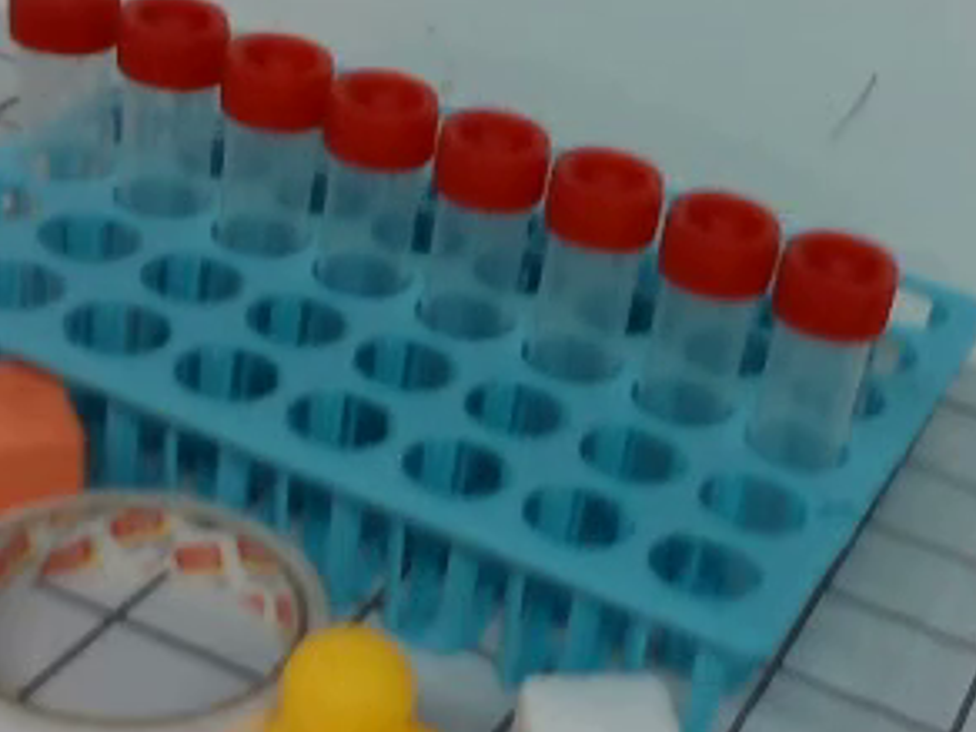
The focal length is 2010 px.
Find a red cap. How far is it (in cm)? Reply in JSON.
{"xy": [61, 5], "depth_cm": 49.5}
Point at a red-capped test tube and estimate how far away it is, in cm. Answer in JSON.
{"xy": [833, 289], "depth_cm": 44.6}
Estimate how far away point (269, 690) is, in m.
0.419
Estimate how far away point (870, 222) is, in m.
0.627
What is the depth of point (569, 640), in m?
0.447
